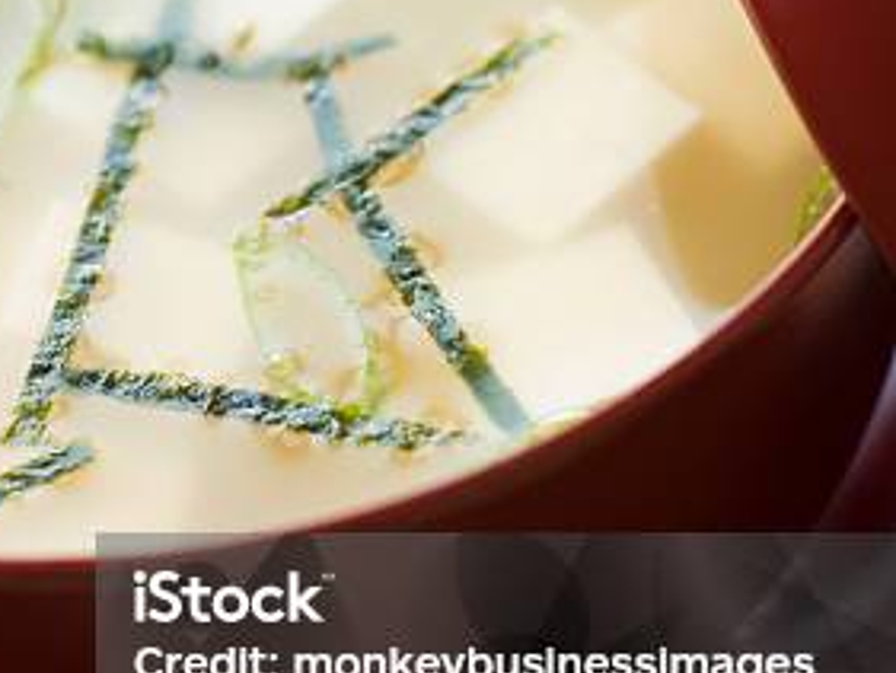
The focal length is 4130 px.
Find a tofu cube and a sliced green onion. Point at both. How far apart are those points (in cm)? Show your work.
Tofu cube: pixel (559, 138), depth ≈ 31.3 cm
Sliced green onion: pixel (304, 320), depth ≈ 30.3 cm
Gap across the image ≈ 2.4 cm
Depth gap = 31.3 − 30.3 = 1.0 cm
Distance = √(gap across the image² + depth gap²) = √(2.4² + 1.0²) = 2.6 cm
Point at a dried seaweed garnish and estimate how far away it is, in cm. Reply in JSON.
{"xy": [100, 212], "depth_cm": 31.3}
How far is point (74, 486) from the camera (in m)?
0.296
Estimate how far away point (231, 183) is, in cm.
31.5
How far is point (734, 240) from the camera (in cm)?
30.4
